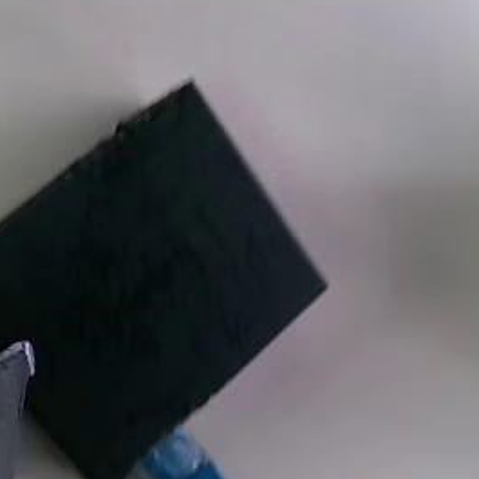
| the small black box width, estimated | 4.6 cm. |
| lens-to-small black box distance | 10.7 cm. |
